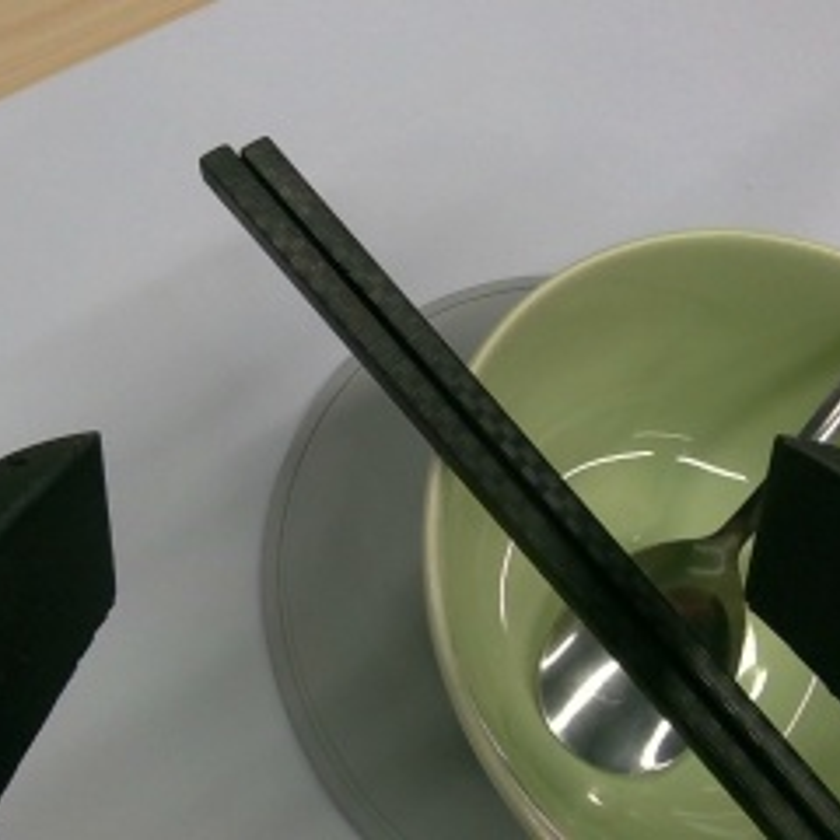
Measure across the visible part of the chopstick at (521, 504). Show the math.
Real span ≈ 1.1 cm
Endpoints: (499, 524), (557, 474)
Span in the image = √((557 - 499)² + (524 - 474)²) = 77 px
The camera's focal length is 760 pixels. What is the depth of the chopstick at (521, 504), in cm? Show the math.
Distance = focal length · real span / span in the image = 760 · 1.1 / 77 = 10.9 cm
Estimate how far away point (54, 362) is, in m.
0.195
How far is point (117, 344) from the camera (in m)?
0.198
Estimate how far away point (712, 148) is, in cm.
23.7
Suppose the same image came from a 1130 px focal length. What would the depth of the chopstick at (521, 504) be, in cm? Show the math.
Distance = focal length · real span / span in the image = 1130 · 1.1 / 77 = 16.1 cm
